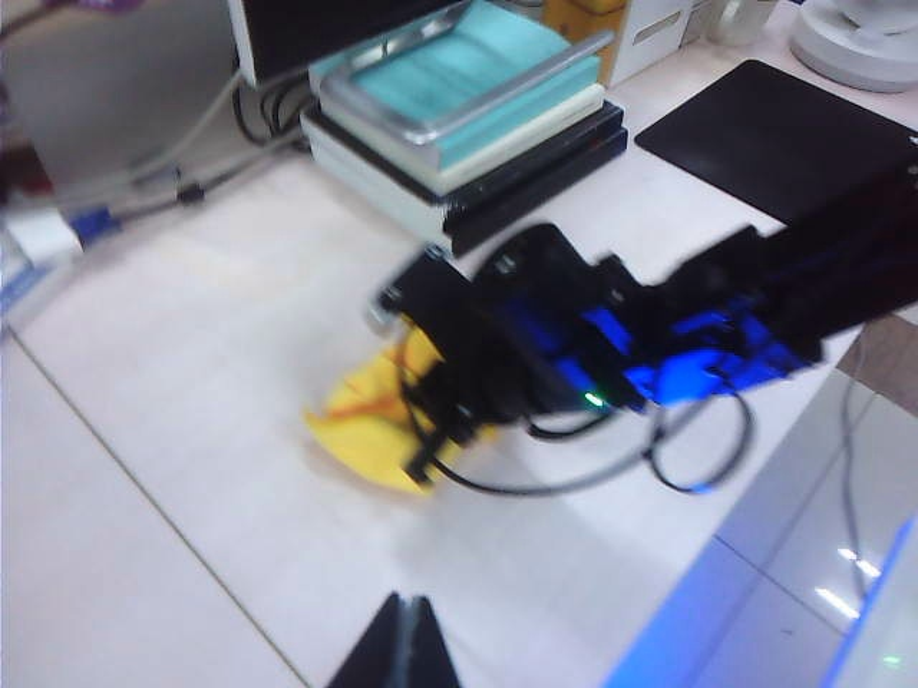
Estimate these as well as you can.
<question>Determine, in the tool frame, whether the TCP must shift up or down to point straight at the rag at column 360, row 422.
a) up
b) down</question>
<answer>b</answer>
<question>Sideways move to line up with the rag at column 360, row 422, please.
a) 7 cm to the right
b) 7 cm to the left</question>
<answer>b</answer>
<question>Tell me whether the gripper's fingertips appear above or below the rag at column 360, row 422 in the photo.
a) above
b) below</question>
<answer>b</answer>
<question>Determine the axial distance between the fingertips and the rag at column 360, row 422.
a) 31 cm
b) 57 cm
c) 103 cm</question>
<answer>a</answer>
